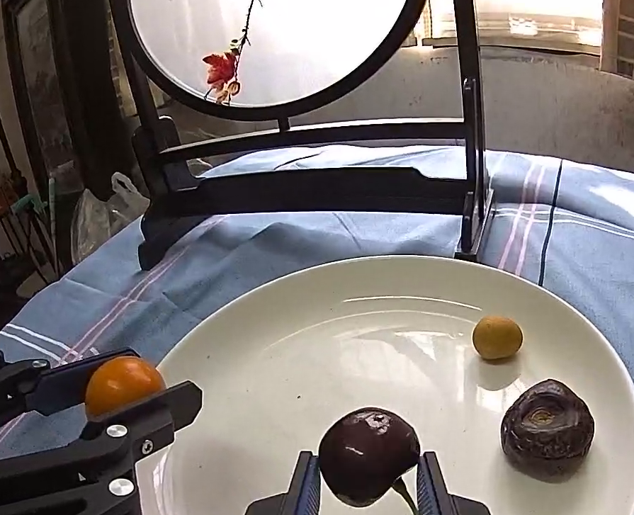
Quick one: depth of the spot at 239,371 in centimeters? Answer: 25.8 cm.
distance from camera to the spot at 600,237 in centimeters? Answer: 33.2 cm.
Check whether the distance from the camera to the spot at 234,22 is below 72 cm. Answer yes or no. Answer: Yes.
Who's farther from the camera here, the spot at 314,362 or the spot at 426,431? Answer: The spot at 314,362.
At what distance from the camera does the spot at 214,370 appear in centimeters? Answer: 25.6 cm.
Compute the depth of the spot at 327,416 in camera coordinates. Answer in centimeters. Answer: 21.8 cm.
